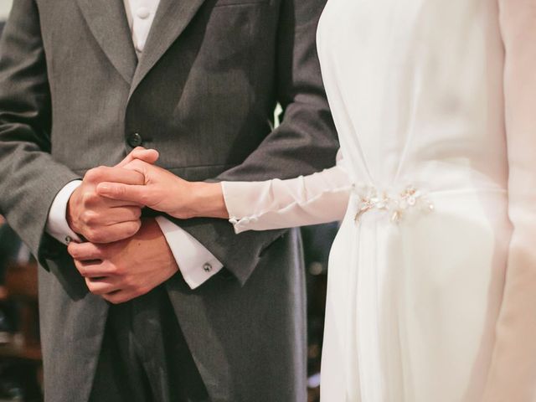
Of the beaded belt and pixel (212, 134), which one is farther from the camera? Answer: pixel (212, 134)
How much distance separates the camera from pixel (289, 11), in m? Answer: 1.68 metres
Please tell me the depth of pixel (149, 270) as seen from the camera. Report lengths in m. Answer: 1.63 metres
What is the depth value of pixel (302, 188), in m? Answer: 1.62 metres
